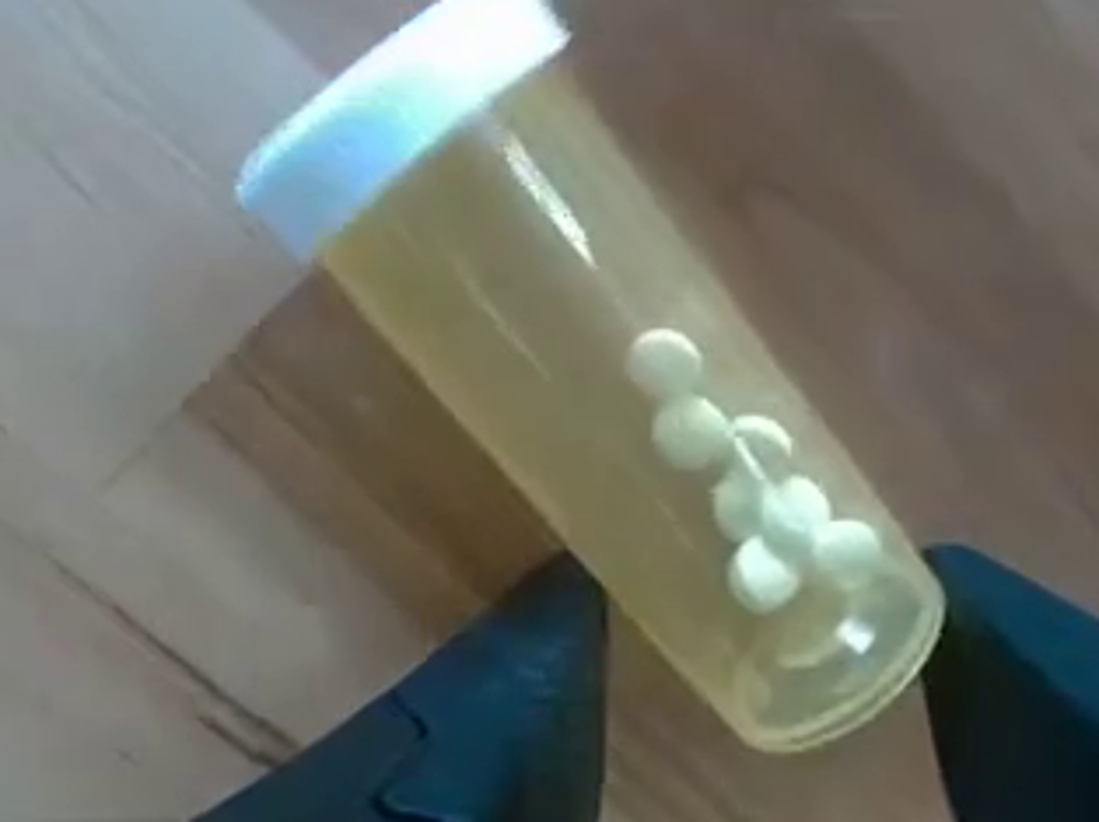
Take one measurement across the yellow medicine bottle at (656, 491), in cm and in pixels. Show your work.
True size ≈ 6.6 cm
Opposite edges: (365, 54), (825, 743)
Apparent size = √((825 - 365)² + (743 - 54)²) = 828 px
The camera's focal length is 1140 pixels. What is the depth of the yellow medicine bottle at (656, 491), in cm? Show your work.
Distance from the camera = focal length · true size / apparent size = 1140 · 6.6 / 828 = 9.1 cm
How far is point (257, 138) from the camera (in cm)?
10.2
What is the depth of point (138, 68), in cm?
10.0
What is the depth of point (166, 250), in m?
0.103
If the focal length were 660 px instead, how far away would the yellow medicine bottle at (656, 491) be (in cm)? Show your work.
Distance from the camera = focal length · true size / apparent size = 660 · 6.6 / 828 = 5.3 cm
